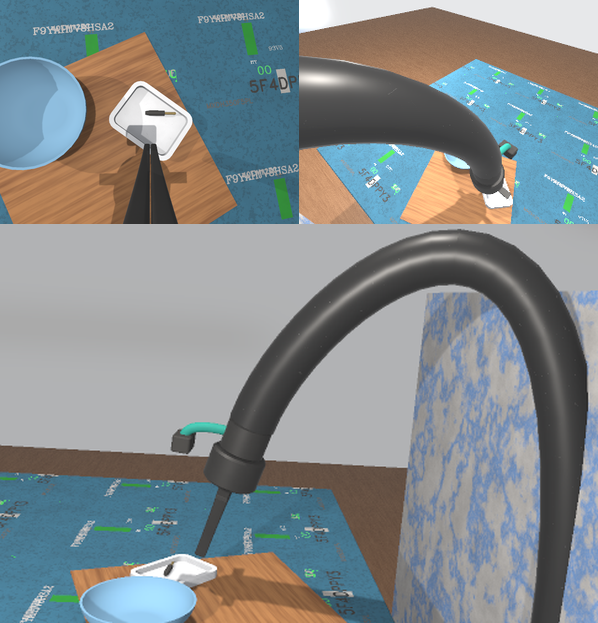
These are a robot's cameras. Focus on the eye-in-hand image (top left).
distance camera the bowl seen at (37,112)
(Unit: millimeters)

182 millimeters

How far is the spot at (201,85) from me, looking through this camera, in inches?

8.1 inches

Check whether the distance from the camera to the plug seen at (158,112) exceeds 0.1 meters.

yes

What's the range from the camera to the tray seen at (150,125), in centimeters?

19.1 centimeters

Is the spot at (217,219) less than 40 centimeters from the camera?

yes

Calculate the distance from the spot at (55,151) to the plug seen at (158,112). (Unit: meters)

0.151 meters

